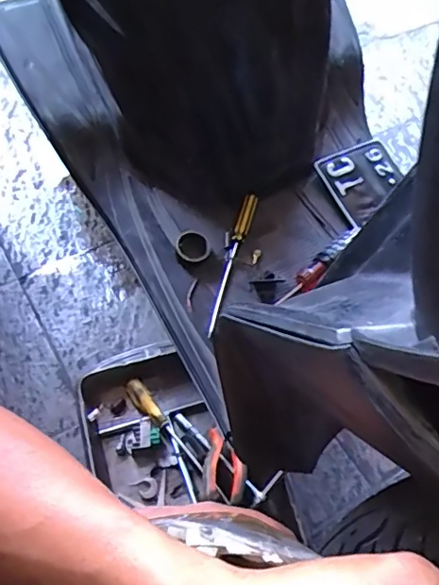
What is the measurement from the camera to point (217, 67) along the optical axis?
0.525m

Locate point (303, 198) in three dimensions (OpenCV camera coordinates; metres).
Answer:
(0.102, -0.114, 0.656)

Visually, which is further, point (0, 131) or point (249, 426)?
point (0, 131)

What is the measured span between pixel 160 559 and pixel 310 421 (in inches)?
13.15

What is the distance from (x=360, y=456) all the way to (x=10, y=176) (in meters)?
0.839

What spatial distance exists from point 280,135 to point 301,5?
0.135 m

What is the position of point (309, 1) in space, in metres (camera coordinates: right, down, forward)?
(0.096, -0.312, 0.583)

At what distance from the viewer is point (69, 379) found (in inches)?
32.46

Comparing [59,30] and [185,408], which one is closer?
[59,30]

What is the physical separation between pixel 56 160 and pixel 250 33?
642 millimetres

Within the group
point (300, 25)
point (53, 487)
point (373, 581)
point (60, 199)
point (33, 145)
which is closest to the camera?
point (373, 581)

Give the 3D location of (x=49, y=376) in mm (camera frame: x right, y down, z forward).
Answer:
(-261, 130, 829)

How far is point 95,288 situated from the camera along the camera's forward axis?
3.049ft

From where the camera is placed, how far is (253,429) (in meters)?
0.524

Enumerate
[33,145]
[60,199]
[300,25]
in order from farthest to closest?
[33,145] > [60,199] > [300,25]

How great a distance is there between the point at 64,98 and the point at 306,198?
302 mm

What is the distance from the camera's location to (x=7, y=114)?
3.823ft

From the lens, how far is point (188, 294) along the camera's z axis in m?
0.595

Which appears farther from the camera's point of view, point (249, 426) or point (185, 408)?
point (185, 408)

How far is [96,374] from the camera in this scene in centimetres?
79.9

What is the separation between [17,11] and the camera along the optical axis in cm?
63.3

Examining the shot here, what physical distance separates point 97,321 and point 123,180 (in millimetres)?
345

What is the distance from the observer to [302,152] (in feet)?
2.117
